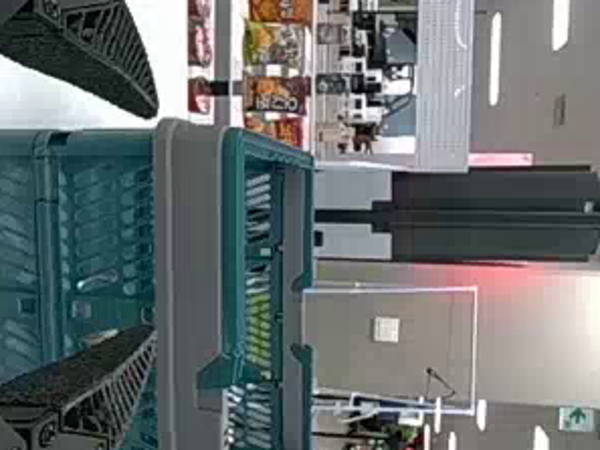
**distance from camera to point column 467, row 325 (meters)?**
About 2.178 m.

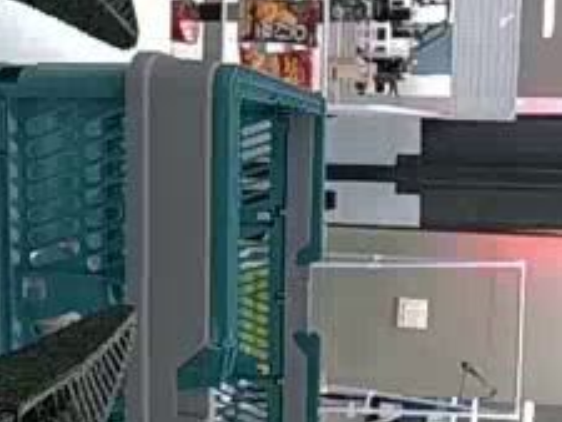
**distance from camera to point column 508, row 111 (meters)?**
About 1.526 m.

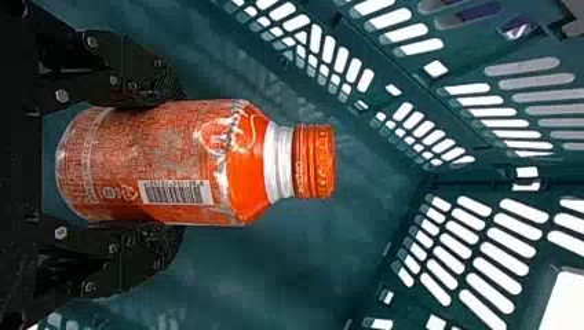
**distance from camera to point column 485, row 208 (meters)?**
About 0.253 m.

